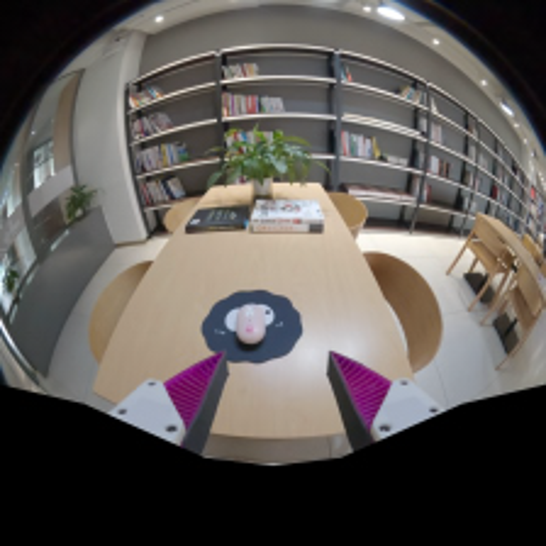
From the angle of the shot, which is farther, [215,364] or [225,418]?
[225,418]

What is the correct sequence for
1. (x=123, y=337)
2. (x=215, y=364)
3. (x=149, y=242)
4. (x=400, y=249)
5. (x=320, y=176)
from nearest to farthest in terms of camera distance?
(x=215, y=364), (x=123, y=337), (x=400, y=249), (x=320, y=176), (x=149, y=242)

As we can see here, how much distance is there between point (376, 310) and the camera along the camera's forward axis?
1.568ft

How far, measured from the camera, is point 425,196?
2080 millimetres

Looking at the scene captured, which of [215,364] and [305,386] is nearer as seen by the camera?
[215,364]

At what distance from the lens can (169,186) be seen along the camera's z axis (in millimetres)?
2095

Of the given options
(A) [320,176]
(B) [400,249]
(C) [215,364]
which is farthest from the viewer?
(A) [320,176]

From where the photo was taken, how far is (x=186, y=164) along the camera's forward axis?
1888mm

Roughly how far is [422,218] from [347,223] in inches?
87.74

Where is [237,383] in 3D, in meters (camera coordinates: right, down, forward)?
(-0.066, 0.207, 0.354)

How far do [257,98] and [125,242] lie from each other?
7.784ft

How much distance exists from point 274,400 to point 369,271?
45.1 cm

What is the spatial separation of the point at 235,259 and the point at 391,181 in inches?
99.39

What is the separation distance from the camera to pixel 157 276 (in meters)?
0.599

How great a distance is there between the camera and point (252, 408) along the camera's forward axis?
31.6 centimetres

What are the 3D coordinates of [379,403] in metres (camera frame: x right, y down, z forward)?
(0.052, 0.065, 0.081)

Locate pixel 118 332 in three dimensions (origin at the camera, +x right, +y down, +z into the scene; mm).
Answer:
(-405, 157, 428)

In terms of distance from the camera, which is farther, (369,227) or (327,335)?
(369,227)

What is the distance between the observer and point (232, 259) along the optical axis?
654 millimetres

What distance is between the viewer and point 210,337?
0.432 meters

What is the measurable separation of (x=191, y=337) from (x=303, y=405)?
0.905 ft

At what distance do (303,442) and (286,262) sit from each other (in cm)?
87.9

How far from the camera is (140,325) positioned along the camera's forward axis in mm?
453
